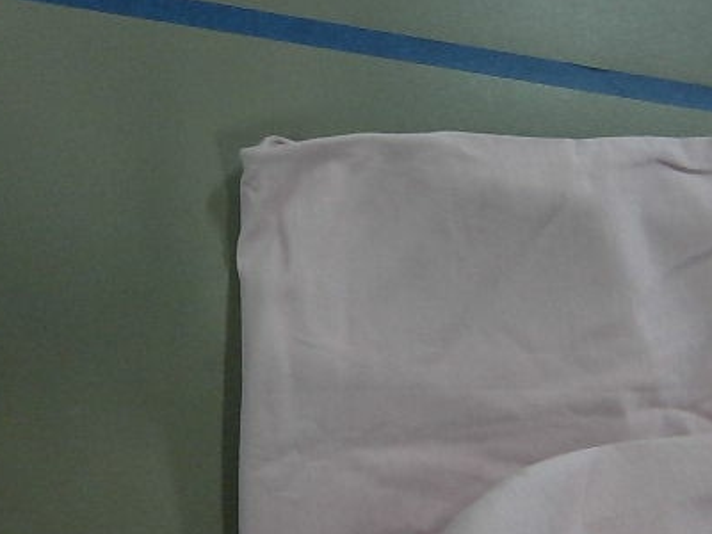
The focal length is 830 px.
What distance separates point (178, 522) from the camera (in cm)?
25.9

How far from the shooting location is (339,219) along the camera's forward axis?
10.76 inches

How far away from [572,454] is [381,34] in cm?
15.7

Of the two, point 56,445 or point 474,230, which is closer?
point 56,445

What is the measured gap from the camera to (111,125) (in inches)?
10.85

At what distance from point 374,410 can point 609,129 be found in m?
0.133

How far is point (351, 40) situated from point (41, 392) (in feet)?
0.512

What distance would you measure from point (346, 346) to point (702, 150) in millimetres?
151

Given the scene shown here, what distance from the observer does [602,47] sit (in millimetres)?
305

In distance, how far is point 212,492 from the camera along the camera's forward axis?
0.261m

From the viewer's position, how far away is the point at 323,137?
0.276m

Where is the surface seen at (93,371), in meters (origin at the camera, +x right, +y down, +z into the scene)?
(-0.082, 0.033, 0.262)

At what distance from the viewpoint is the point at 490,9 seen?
0.988 ft

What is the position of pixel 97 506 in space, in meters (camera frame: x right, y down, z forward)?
(-0.079, 0.073, 0.256)

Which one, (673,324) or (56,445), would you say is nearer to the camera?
(56,445)

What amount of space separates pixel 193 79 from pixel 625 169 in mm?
155

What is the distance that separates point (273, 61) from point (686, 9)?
16.0 centimetres

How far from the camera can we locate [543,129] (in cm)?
29.5

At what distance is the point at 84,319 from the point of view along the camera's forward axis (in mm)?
265

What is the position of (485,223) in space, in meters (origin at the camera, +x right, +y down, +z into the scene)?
(0.044, -0.015, 0.278)
